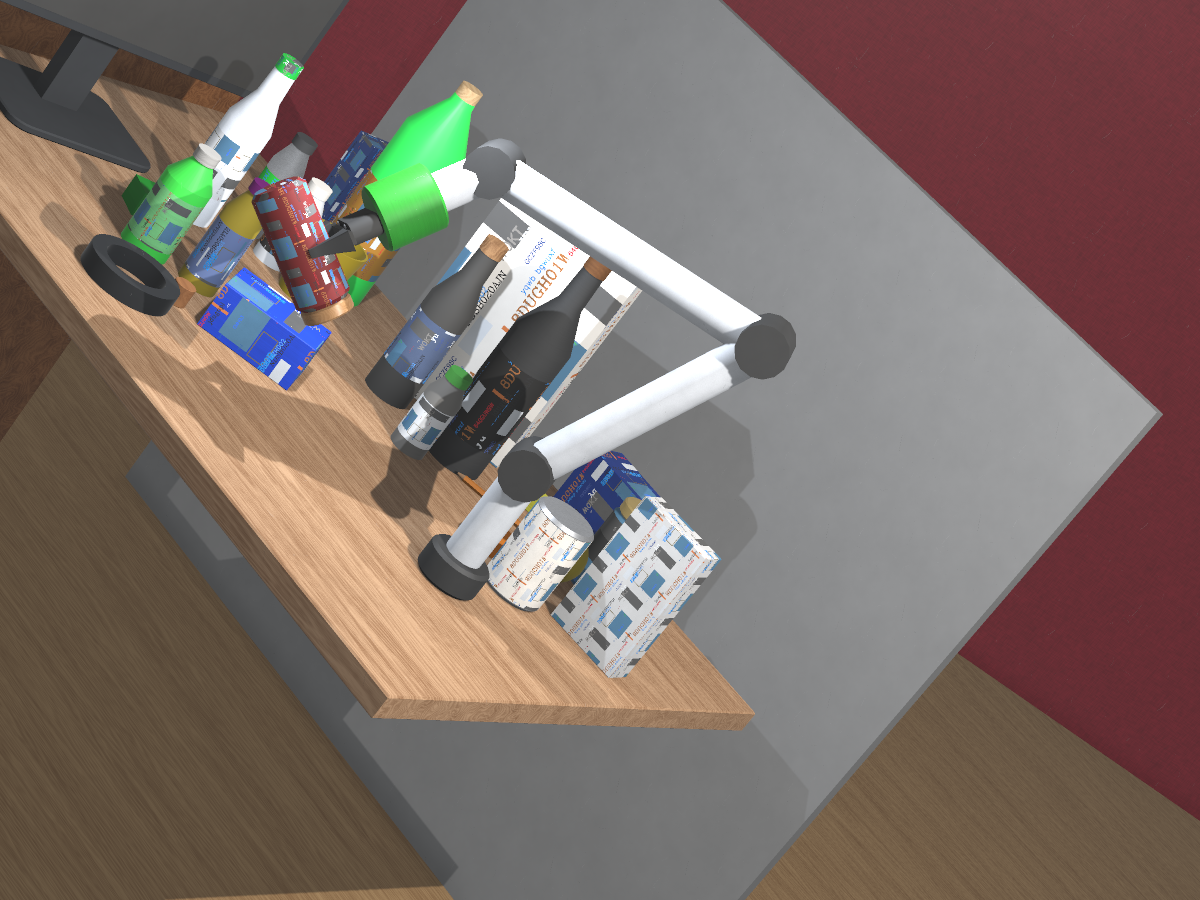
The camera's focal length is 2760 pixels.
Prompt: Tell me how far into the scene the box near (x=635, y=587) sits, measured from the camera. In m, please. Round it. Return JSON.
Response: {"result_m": 3.0}

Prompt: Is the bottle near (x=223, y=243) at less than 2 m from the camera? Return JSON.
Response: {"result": false}

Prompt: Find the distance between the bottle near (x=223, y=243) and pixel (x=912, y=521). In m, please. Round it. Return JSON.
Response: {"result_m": 0.9}

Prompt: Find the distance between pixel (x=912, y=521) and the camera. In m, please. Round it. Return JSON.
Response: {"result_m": 3.5}

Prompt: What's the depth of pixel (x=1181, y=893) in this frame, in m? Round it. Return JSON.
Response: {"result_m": 5.8}

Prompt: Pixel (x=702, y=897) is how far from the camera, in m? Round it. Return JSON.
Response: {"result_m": 3.6}

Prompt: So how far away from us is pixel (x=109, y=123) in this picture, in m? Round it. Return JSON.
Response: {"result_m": 3.4}

